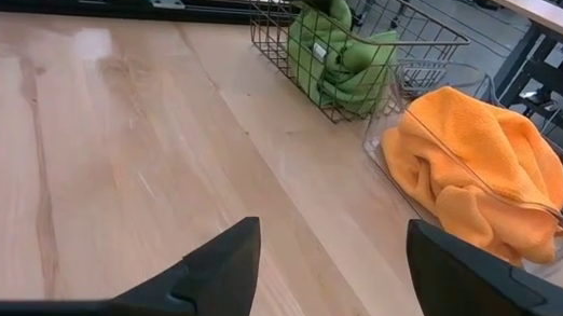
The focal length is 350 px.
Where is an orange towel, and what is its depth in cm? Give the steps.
Pixel: (490, 136)
Edge pixels: (412, 104), (554, 238)
Size in the image = sqrt((554 - 412)^2 + (238 - 104)^2) = 195 px
Real size ≈ 18.5 cm
Distance = focal length * real size / size in the image = 350 * 18.5 / 195 = 33.2 cm
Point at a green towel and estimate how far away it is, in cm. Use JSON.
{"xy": [339, 66], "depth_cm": 45.3}
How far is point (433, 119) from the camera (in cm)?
36.8
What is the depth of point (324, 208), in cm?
34.0
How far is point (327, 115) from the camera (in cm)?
46.8
